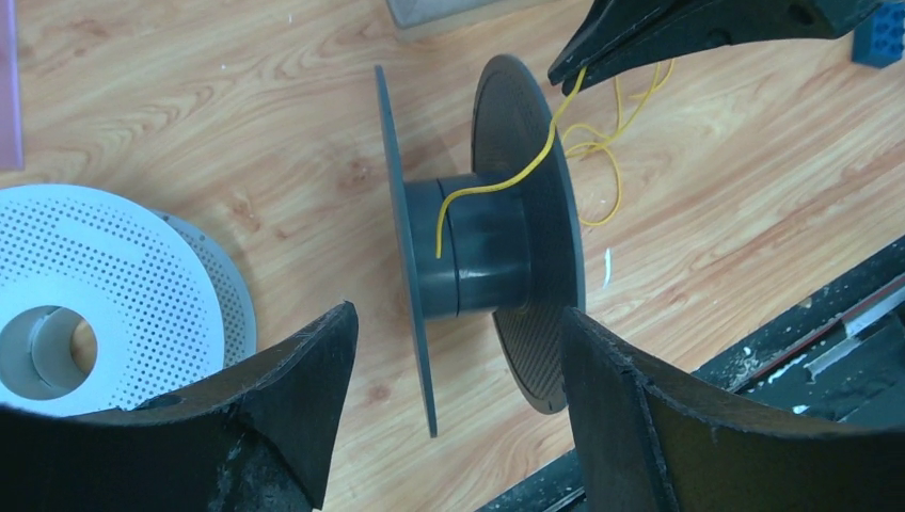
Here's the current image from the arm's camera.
Reading this image like a line of English text, which would you reach first, the black spool @ 507,272 or the white spool @ 95,258?
the white spool
If objects are stored in an array ordered by image column, with index 0 at the left, which gets index 0: the white spool @ 95,258 or the black spool @ 507,272?
the white spool
